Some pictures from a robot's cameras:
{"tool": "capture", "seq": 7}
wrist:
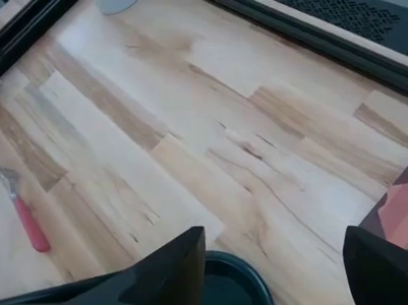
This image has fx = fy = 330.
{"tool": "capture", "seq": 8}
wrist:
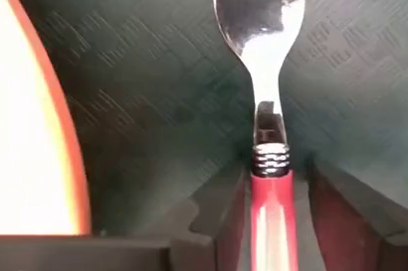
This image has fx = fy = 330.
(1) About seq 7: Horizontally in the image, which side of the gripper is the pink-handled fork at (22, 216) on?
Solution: left
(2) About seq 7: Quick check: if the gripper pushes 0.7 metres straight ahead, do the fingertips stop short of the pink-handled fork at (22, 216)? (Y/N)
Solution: N
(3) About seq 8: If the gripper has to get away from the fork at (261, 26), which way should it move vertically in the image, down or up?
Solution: down
